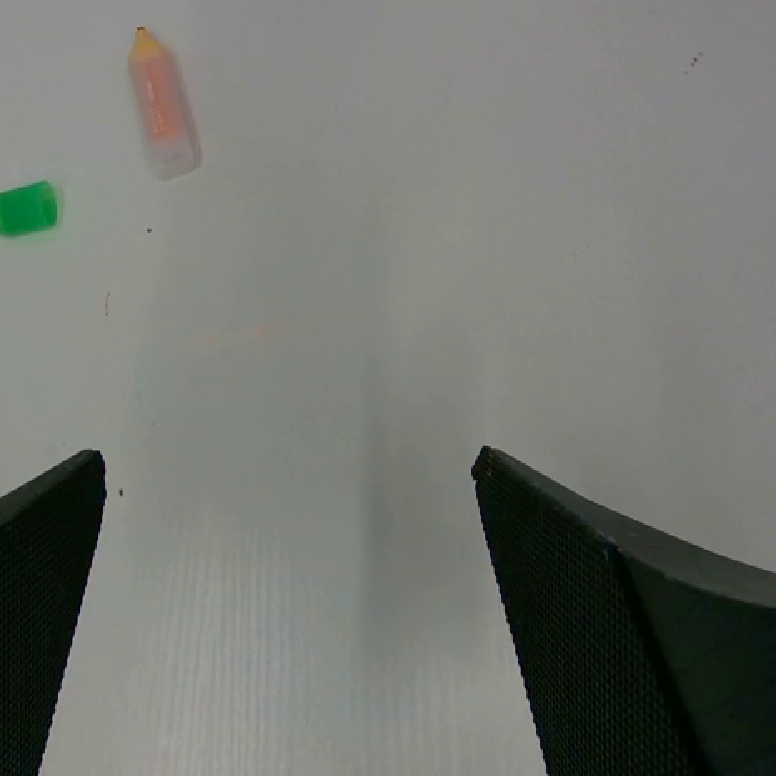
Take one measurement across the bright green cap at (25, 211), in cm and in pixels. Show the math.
True span: about 2.6 cm
Edges: (20, 186), (30, 232)
Span in the image = sqrt((30 - 20)^2 + (232 - 186)^2) = 47 px
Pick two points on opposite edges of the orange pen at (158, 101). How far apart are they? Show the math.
True span: about 2.7 cm
Edges: (138, 106), (182, 96)
Span in the image = sqrt((182 - 138)^2 + (106 - 96)^2) = 45 px
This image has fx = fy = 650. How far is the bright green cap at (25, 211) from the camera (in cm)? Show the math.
Depth = focal length * true span / span in the image = 650 * 2.6 / 47 = 36.0 cm
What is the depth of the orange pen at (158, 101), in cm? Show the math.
Depth = focal length * true span / span in the image = 650 * 2.7 / 45 = 39.0 cm
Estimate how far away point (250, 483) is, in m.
0.29
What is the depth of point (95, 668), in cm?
28.2
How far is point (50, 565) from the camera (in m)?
0.12
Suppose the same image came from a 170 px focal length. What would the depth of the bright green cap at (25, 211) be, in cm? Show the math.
Depth = focal length * true span / span in the image = 170 * 2.6 / 47 = 9.4 cm
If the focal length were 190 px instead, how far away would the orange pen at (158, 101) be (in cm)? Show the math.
Depth = focal length * true span / span in the image = 190 * 2.7 / 45 = 11.4 cm
